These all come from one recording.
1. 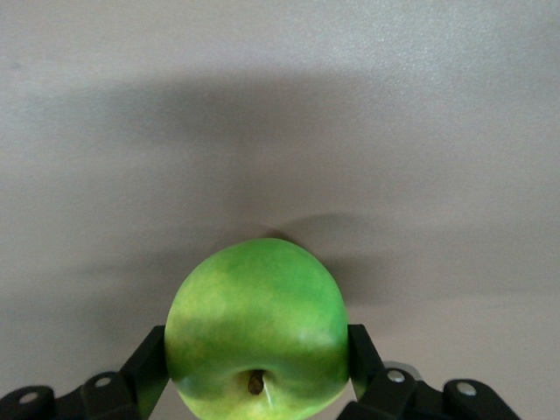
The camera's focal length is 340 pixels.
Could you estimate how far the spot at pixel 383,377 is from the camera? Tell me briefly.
About 107 mm.
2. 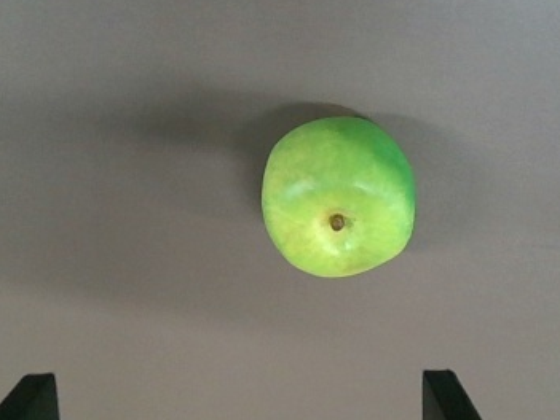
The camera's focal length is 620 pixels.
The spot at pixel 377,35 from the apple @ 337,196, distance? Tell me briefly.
The distance is about 94 mm.
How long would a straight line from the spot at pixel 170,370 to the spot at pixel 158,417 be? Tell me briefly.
Looks like 47 mm.
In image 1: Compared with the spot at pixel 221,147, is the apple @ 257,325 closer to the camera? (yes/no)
yes
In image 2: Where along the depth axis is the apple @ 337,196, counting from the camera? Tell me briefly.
I'd say 295 mm.
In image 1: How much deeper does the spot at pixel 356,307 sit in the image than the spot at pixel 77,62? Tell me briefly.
About 37 mm further away.
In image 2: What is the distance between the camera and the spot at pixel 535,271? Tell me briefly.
Close to 371 mm.
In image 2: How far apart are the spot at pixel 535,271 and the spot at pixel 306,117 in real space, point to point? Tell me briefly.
They're about 165 mm apart.
